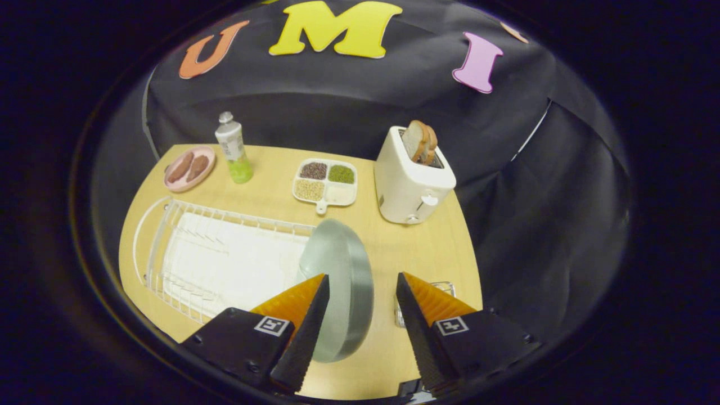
<question>Report the depth value at the white toaster seen at (410, 180). Give it in cm.</question>
<answer>Approximately 34.2 cm.</answer>
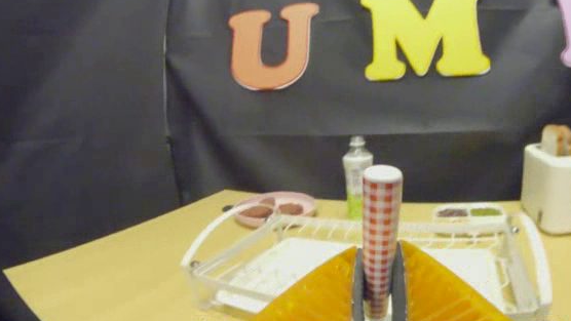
<question>Report the depth value at the white toaster seen at (562, 186). Give it in cm.</question>
<answer>Approximately 42.6 cm.</answer>
